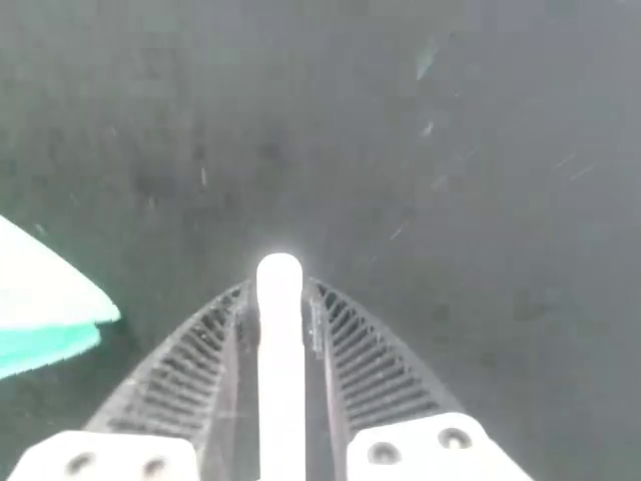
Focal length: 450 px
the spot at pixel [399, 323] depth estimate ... 0.22 metres.
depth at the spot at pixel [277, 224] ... 0.22 metres.
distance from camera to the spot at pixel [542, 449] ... 0.22 metres.
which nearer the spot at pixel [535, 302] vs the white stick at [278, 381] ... The white stick at [278, 381].
